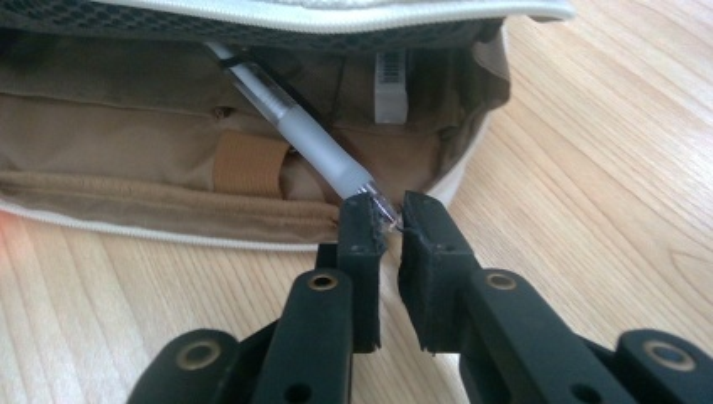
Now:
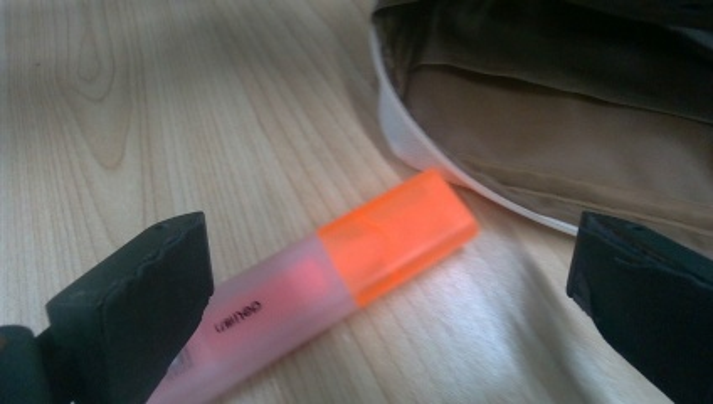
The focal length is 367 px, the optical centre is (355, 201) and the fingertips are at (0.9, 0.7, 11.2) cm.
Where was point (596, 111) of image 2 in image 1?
[111, 115]
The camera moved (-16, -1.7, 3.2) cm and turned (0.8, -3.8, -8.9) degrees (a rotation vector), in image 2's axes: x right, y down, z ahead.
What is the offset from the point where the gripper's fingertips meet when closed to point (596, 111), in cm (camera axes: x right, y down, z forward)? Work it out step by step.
In image 1: (111, 115)
Lens distortion: small
With the camera's turn undone = (111, 115) rotated by (-0.8, 3.8, 8.9) degrees = (160, 90)
Parallax in x = 160 - 596 = -436 px
Pixels from centre = 160 - 355 = -195 px
Depth = (focal length * move right - pixels from centre * move ahead) / parallax = (367 * (-16) - (-195) * 3.2) / (-436) = (-5872 - (-624)) / (-436) = -5248 / (-436) = 12.0 cm
Right of the camera = (x - centre x) * depth / focal length = (596 - 355) * 12.0 / 367 = 7.9 cm
Down from the camera = (y - centre y) * depth / focal length = (111 - 201) * 12.0 / 367 = -2.9 cm
From the fingertips = (right, down, depth) - fingertips = (7.9, -2.9, 12.0) - (0.9, 0.7, 11.2) = (7.0, -3.6, 0.8) cm
Between the fingers? no
